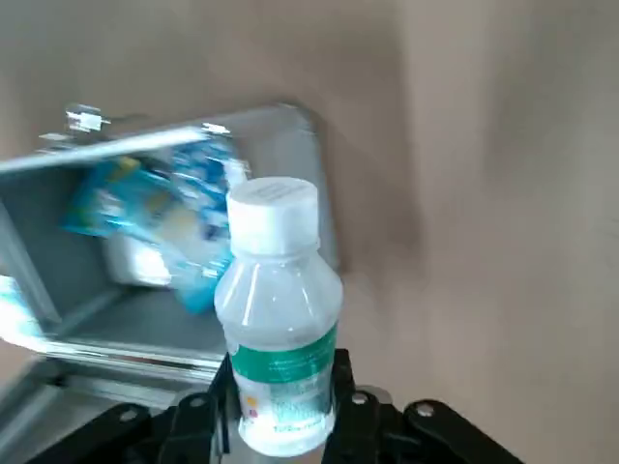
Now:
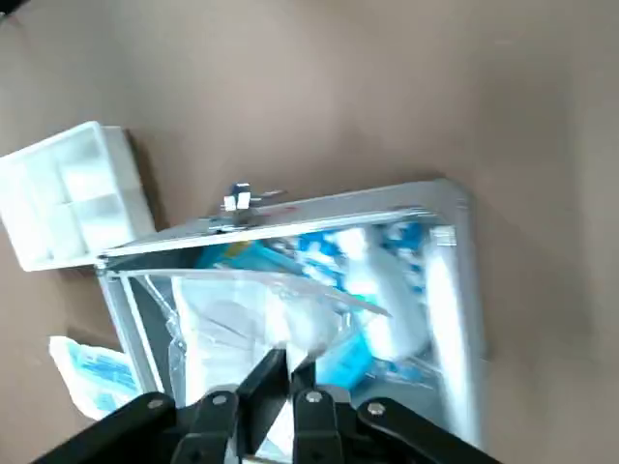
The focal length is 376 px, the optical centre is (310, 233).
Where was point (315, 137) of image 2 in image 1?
[189, 63]
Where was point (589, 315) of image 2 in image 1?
[423, 233]
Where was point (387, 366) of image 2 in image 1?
hidden
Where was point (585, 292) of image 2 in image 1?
[419, 213]
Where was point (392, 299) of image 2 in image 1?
hidden
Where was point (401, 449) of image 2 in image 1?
on the gripper
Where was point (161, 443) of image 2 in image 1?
on the gripper
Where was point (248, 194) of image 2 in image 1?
[97, 117]
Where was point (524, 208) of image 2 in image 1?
[370, 136]
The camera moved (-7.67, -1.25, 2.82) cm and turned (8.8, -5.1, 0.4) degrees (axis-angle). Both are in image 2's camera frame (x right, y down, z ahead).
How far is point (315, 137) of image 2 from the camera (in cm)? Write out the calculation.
Match in image 1: (189, 63)
Lens distortion: small
With the camera's turn undone = (189, 63) rotated by (-8.8, 5.1, -0.4) degrees = (230, 132)
Disparity in x = 230 − 315 = -85 px
Pixels from centre = 230 − 310 = -80 px
Depth = (focal length × move right − pixels from centre × move ahead) / disparity = (376 × (-7.67) − (-80) × 2.82) / (-85) = (-2883.92 − (-225.6)) / (-85) = -2658.32 / (-85) = 31.3 cm
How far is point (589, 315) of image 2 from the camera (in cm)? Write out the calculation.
Match in image 1: (423, 233)
Lens distortion: small
With the camera's turn undone = (423, 233) rotated by (-8.8, 5.1, -0.4) degrees = (462, 291)
Disparity in x = 462 − 589 = -127 px
Pixels from centre = 462 − 310 = 152 px
Depth = (focal length × move right − pixels from centre × move ahead) / disparity = (376 × (-7.67) − 152 × 2.82) / (-127) = (-2883.92 − 428.64) / (-127) = -3312.56 / (-127) = 26.1 cm
